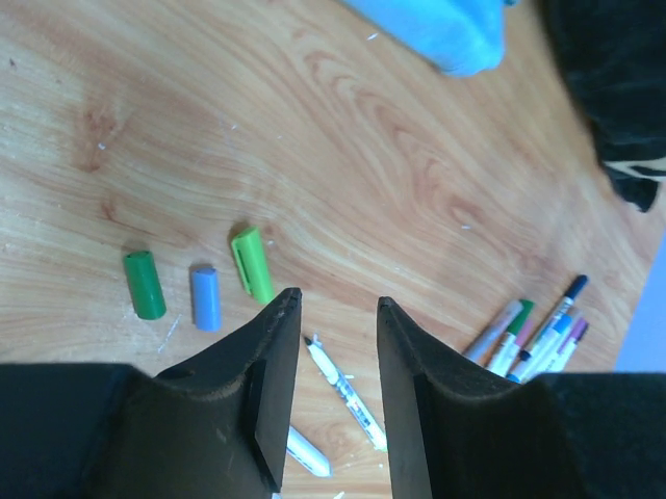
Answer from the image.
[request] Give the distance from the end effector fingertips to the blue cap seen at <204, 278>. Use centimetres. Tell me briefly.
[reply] It's 8.0 centimetres.
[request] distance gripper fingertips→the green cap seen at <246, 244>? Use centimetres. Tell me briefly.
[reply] 7.7 centimetres, roughly.
